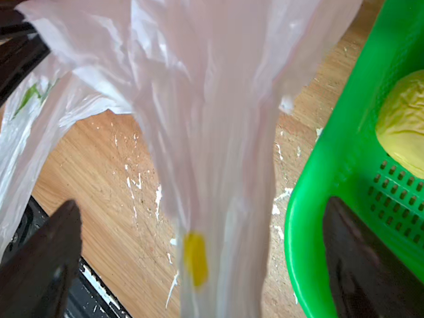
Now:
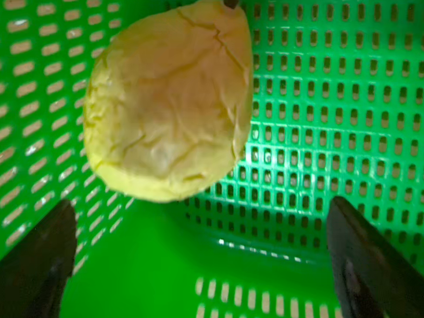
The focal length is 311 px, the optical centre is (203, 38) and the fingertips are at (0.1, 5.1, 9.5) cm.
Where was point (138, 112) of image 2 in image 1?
out of view
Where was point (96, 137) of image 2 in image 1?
[417, 115]
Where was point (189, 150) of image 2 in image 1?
out of view
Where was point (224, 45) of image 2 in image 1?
out of view
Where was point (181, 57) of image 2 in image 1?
out of view
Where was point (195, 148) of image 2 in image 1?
out of view
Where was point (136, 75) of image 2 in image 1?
out of view
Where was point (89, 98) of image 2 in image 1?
[418, 93]
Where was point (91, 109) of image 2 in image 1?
[418, 99]
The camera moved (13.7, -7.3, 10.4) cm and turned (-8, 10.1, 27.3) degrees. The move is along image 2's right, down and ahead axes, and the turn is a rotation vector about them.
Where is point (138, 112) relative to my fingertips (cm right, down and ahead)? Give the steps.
In image 1: out of view, so can't triangulate
Depth by eye ≈ 10.2 cm
Right of the camera = (x - centre x) × depth / focal length = (138 - 203) × 10.2 / 311 = -2.1 cm
Down from the camera = (y - centre y) × depth / focal length = (112 - 38) × 10.2 / 311 = 2.4 cm
From the fingertips = (right, down, depth) - fingertips = (-2.1, 2.4, 10.2) - (0.1, 5.1, 9.5) = (-2.2, -2.7, 0.7) cm
Between the fingers? no
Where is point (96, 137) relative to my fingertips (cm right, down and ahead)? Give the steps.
In image 1: (417, 115)
Lens distortion: small
With the camera's turn undone = (417, 115) rotated by (8, -10.1, -27.3) degrees = (346, -17)
Parallax in x = 346 - 96 = 250 px
Pixels from centre = 346 - 203 = 143 px
Depth = (focal length × move right - pixels from centre × move ahead) / parallax = (311 × 13.7 - 143 × 10.4) / 250 = (4260.7 - 1487.2) / 250 = 2773.5 / 250 = 11.1 cm
Right of the camera ≈ -3.8 cm
Down from the camera ≈ 3.3 cm
From the fingertips = (right, down, depth) - fingertips = (-3.8, 3.3, 11.1) - (0.1, 5.1, 9.5) = (-3.9, -1.8, 1.6) cm
Between the fingers? no
